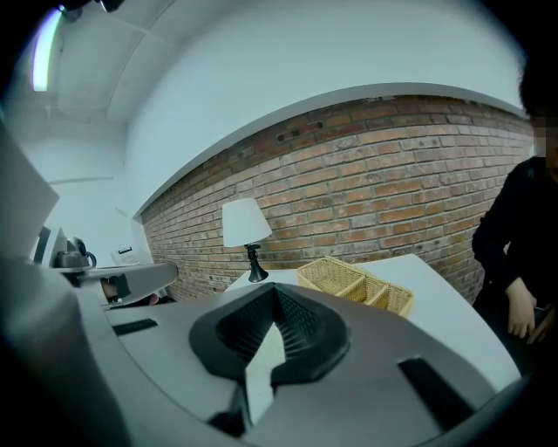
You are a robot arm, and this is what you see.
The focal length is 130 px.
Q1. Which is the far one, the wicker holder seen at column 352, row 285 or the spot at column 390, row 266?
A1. the spot at column 390, row 266

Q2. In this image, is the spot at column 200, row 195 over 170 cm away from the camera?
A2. no

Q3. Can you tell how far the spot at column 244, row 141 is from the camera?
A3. about 65.9 cm

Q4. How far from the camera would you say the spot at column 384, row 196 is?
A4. about 47.1 cm

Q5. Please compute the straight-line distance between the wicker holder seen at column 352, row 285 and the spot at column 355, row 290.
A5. about 1.8 cm

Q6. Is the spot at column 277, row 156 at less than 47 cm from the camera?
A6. no

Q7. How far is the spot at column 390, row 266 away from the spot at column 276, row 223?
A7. about 54.0 cm

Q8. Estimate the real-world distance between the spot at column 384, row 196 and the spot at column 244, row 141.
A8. about 74.6 cm

